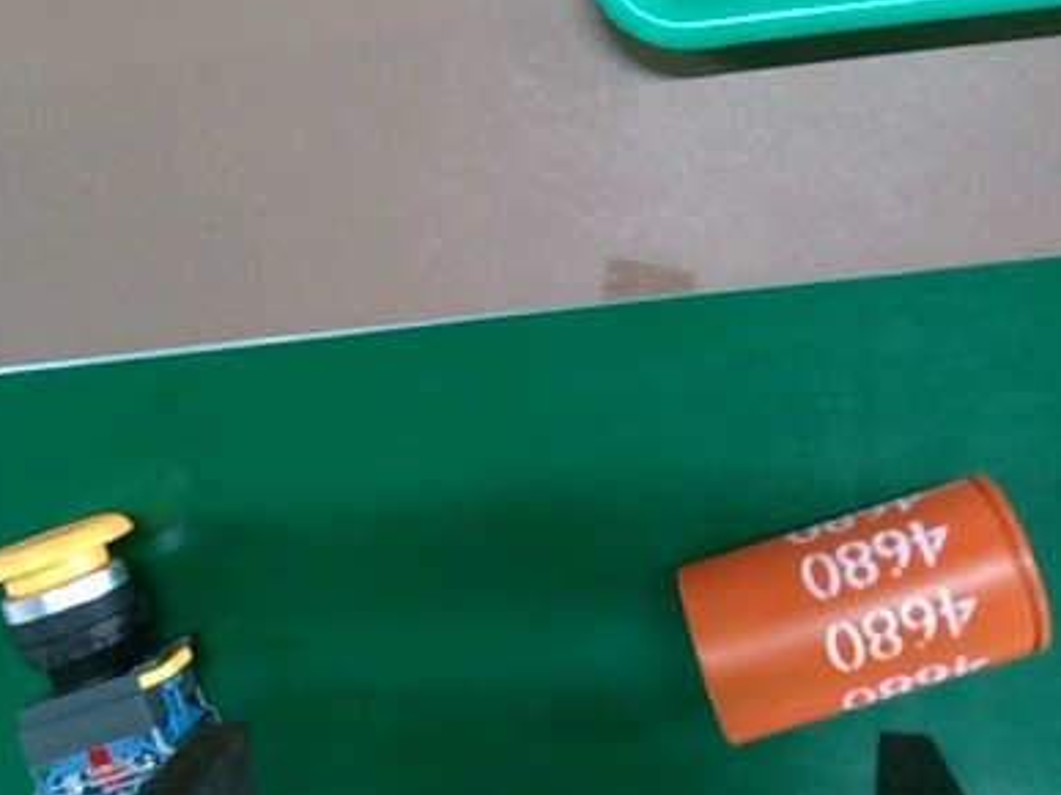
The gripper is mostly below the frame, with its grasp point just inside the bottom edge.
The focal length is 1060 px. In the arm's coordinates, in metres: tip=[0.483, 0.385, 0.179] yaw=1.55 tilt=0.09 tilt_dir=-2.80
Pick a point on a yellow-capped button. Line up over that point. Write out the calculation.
Yellow-capped button: at (39, 563)
Where the gripper would land: (615, 587)
Gap right in the picture ≈ -0.145 m
Gap up in the picture ≈ 0.011 m
Picture right, in the arm's axes = (cos(yaw), sin(yaw)) = (cos(1.55), sin(1.55)) = (0.021, 1.000)
Picture up, in the arm's axes = (-sin(yaw), cos(yaw)) = (-1.000, 0.021)
Move = gap right × picture right + gap up × picture up = -0.145 × (0.021, 1.000) + 0.011 × (-1.000, 0.021) = (-0.014, -0.145) m
Goal = tip + move = (0.483, 0.385) + (-0.014, -0.145) = (0.469, 0.240) m
Length of the move = √((-0.014)² + (-0.145)²) = 0.146 m
Already lined up (within 0.02 m)? 0.146 ≥ 0.02, so no
